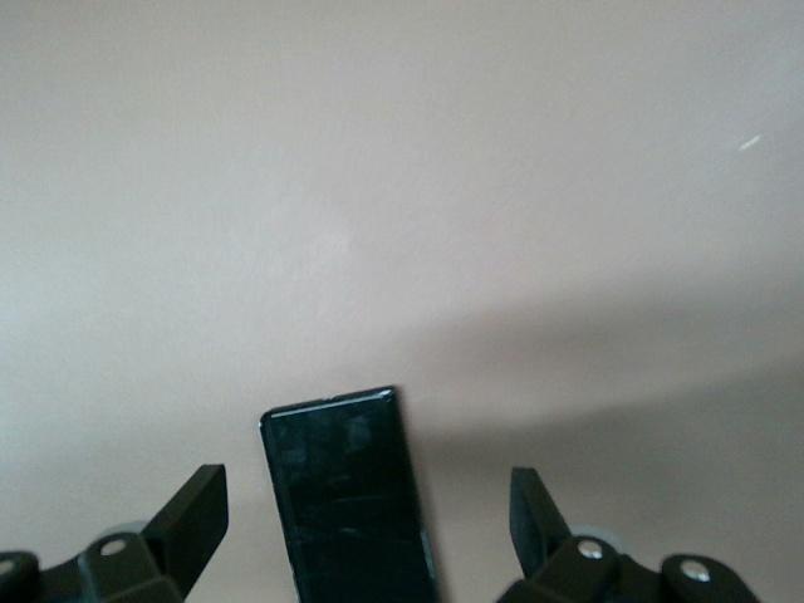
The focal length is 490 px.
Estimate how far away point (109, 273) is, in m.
0.262
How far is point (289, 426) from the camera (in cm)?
24.5
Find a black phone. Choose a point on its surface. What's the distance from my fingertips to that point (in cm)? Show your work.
Where the fingertips would meet: pixel (373, 480), depth ~ 16.4 cm
Black phone: pixel (336, 451), depth ~ 24.3 cm
Ahead = object depth - fingertip depth = 24.3 - 16.4 = 7.9 cm
Right of the fingertips ~ -2.4 cm
Down from the fingertips ~ 1.4 cm
Straight-line distance = sqrt(ahead**2 + right**2 + down**2) = sqrt(7.9**2 + (-2.4)**2 + 1.4**2) = 8.4 cm
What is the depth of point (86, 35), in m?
0.259
